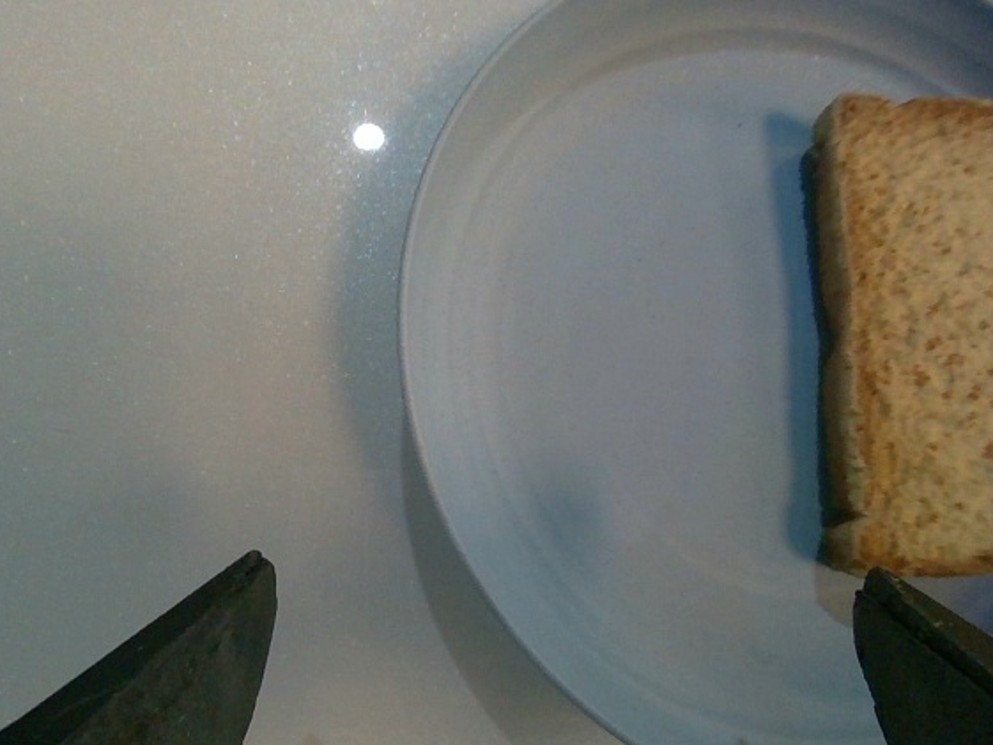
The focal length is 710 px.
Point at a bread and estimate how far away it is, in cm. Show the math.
Pixel: (937, 190)
Edge pixels: (939, 99), (939, 574)
Apparent size = 574 − 99 = 475 px
True size ≈ 10.9 cm
Distance = focal length × true size ÷ apparent size = 710 × 10.9 ÷ 475 = 16.3 cm
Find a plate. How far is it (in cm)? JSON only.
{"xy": [611, 335], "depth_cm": 17.2}
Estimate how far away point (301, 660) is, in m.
0.16
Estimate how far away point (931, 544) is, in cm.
14.7
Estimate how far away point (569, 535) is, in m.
0.16
